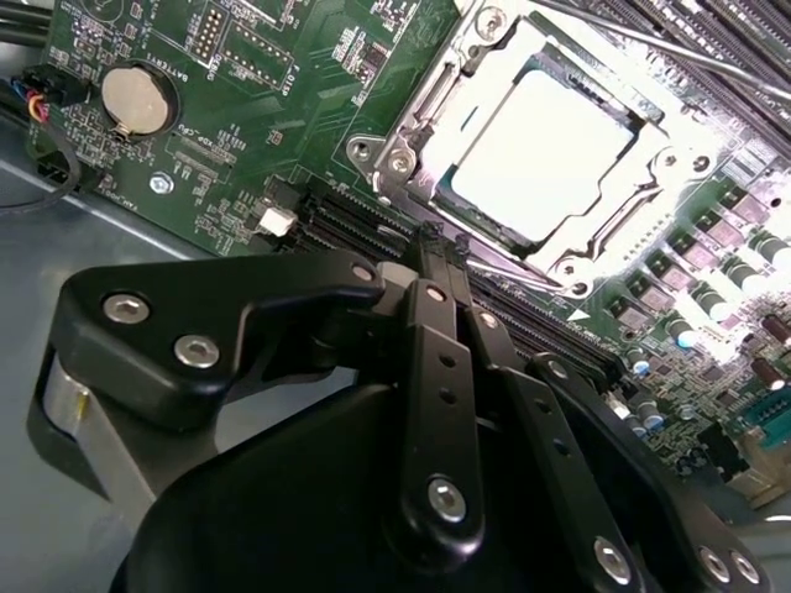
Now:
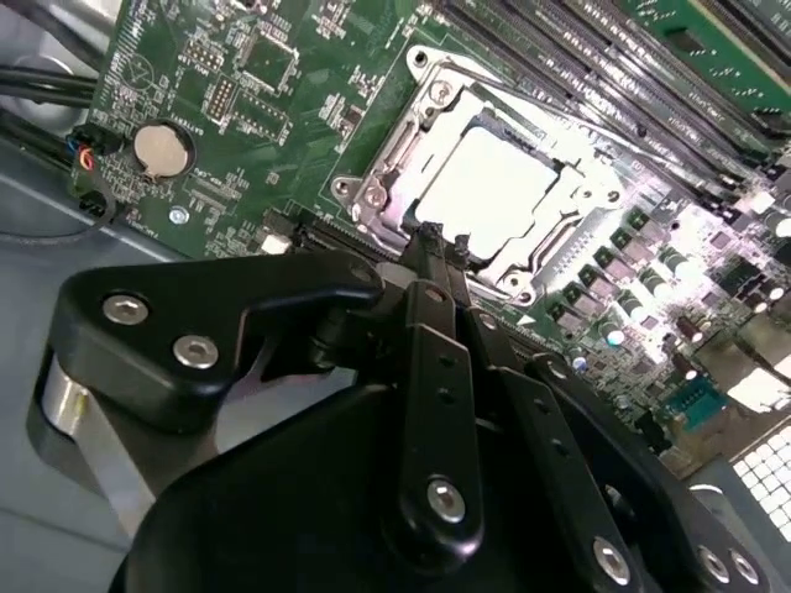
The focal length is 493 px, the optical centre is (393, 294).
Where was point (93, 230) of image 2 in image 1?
[53, 199]
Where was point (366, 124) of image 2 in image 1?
[392, 67]
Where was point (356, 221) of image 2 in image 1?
[377, 192]
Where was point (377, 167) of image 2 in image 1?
[405, 123]
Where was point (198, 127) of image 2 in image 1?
[181, 71]
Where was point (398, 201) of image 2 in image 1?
[431, 168]
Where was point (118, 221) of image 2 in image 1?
[86, 190]
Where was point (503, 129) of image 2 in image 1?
[567, 74]
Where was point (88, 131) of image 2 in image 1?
[40, 73]
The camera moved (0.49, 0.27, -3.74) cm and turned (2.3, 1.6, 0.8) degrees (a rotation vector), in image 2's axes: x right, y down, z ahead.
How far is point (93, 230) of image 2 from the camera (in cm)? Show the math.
Match in image 1: (53, 199)
Lens distortion: small
Corrected for the turn = (53, 199) rotated by (-2.3, -1.6, -0.8) degrees = (34, 223)
Shift in x = 34 - 93 = -59 px
Pixels from centre = 34 - 393 = -359 px
Depth = (focal length · move right - pixels from centre · move ahead) / shift = (493 · 0.49 - (-359) · (-3.74)) / (-59) = (241.57 - 1342.66) / (-59) = -1101.09 / (-59) = 18.7 cm
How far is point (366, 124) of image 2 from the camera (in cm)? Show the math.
Match in image 1: (392, 67)
Lens distortion: small
Corrected for the turn = (392, 67) rotated by (-2.3, -1.6, -0.8) degrees = (375, 91)
Shift in y = 91 - 124 = -33 px
Pixels from centre = 91 - 294 = -203 px
Depth = (focal length · move down - pixels from centre · move ahead) / shift = (493 · 0.27 - (-203) · (-3.74)) / (-33) = (133.11 - 759.22) / (-33) = -626.11 / (-33) = 19.0 cm
